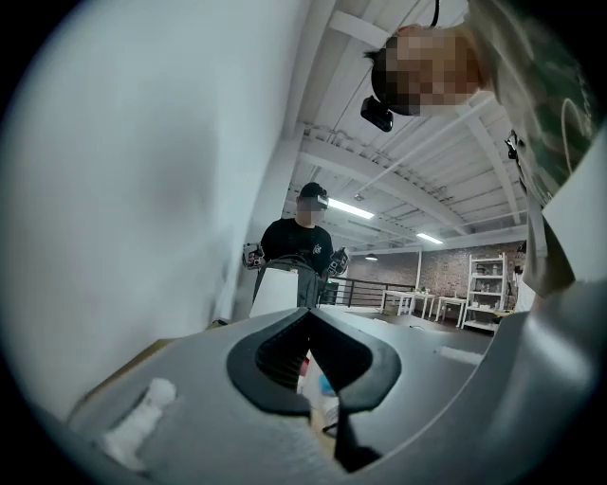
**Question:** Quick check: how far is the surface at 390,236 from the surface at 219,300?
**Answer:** about 487.8 centimeters

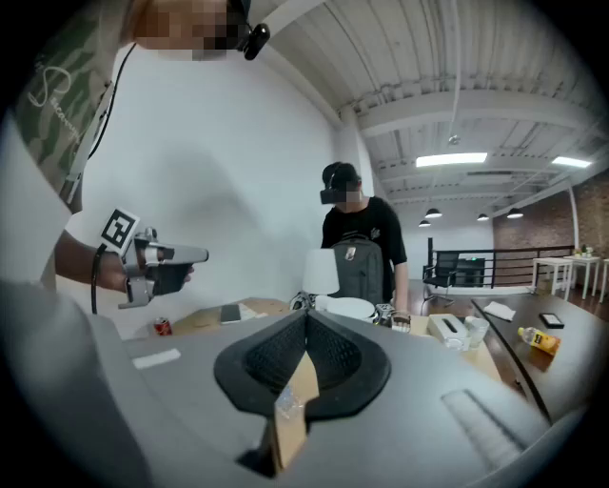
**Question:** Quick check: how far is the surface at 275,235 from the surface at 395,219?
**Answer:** about 65.7 centimeters

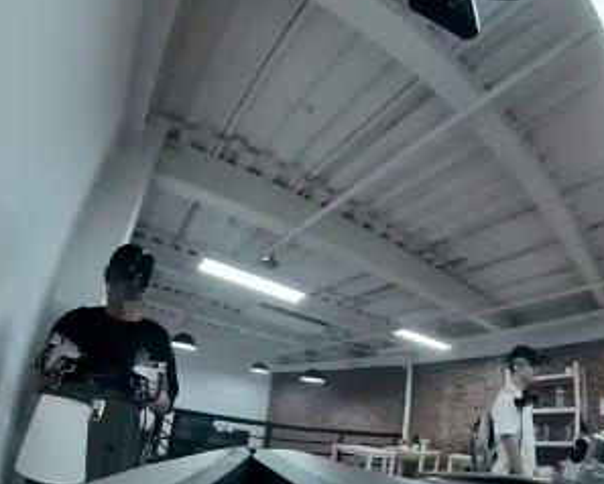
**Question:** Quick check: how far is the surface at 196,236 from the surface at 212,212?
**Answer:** about 61.7 centimeters

